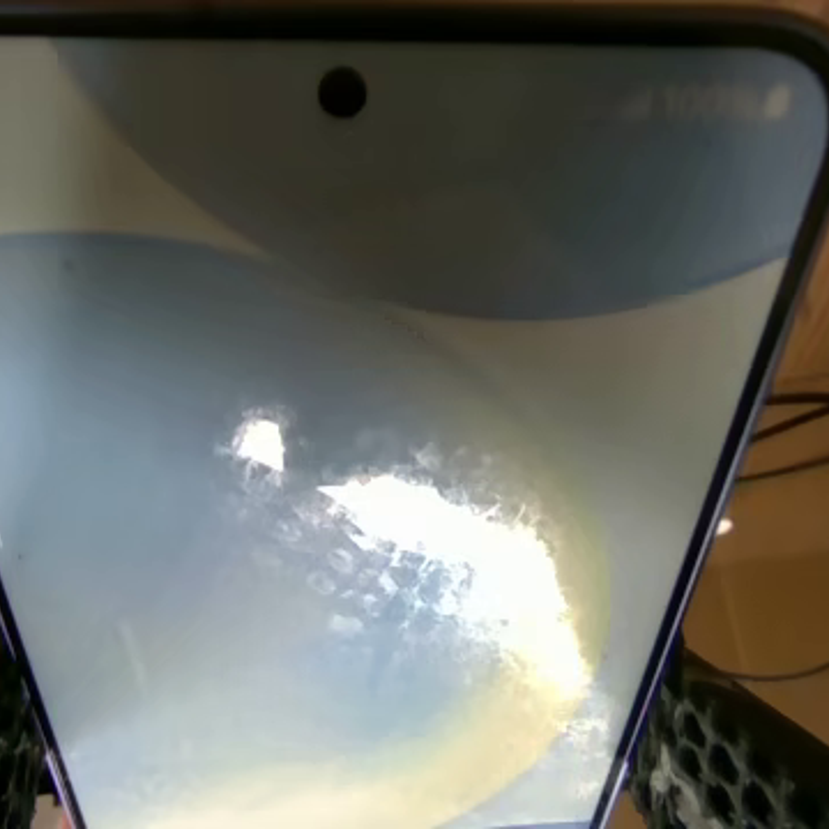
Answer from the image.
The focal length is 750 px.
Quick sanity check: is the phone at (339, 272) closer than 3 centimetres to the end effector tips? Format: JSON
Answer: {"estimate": false}
